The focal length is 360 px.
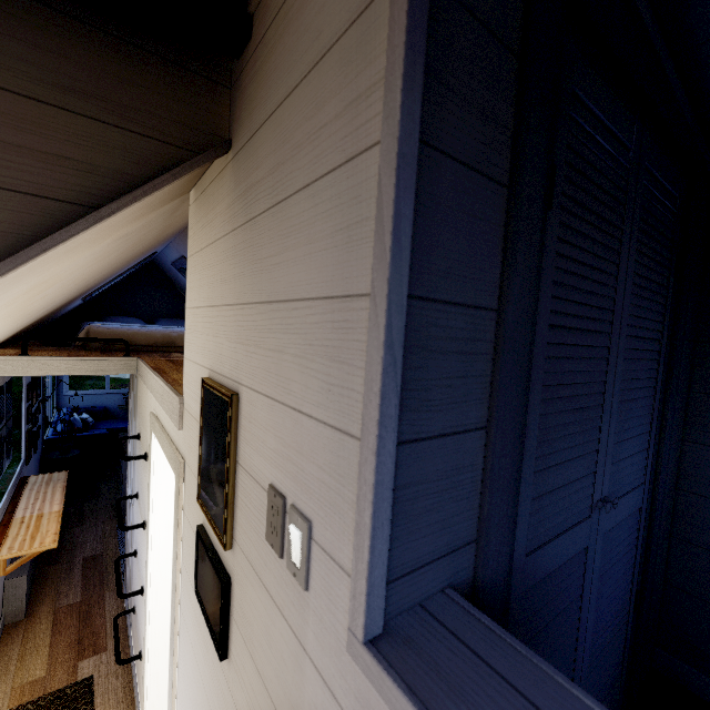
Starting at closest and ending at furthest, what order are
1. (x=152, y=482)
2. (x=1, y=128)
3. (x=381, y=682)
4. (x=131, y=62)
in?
(x=381, y=682), (x=1, y=128), (x=131, y=62), (x=152, y=482)

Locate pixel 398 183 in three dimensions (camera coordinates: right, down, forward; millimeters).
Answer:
(58, -227, 470)

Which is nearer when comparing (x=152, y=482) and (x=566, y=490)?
(x=566, y=490)

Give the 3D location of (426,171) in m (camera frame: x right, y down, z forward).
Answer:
(0.10, -0.27, 0.52)

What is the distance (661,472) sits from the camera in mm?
1372

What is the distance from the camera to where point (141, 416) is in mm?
2918

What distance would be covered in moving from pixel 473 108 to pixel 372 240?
0.92 feet

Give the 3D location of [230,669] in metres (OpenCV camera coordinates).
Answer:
(-0.36, 0.90, 1.02)

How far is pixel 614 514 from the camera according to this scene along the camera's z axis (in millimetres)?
1152

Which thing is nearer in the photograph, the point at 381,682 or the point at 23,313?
the point at 381,682

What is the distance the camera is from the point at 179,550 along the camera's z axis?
1.57 meters

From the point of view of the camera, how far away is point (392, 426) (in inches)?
19.8

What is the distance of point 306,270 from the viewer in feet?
2.25

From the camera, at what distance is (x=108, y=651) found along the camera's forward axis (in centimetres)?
322

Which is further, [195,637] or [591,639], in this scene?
[195,637]

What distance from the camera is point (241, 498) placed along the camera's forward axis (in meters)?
0.96

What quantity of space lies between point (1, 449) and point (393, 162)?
53.1 ft

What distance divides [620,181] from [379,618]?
1.17m

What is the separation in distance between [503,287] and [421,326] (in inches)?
8.4

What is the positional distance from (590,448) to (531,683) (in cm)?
70

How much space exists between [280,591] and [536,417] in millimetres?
672

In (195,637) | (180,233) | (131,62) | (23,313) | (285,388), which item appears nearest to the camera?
(285,388)

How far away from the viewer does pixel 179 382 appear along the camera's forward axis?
2.05m
